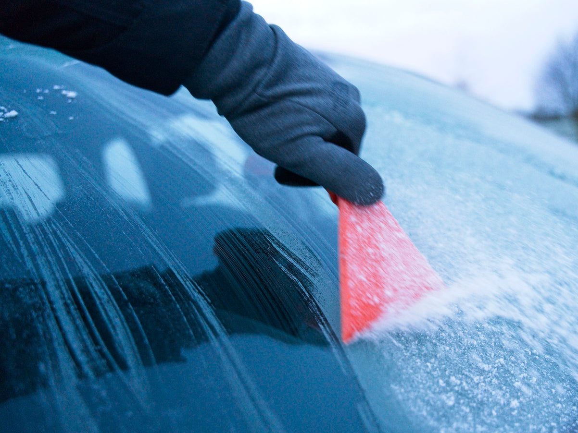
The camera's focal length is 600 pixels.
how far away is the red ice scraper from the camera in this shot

approximately 445 millimetres

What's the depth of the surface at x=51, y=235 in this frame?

approximately 405 millimetres

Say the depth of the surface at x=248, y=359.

approximately 367 millimetres

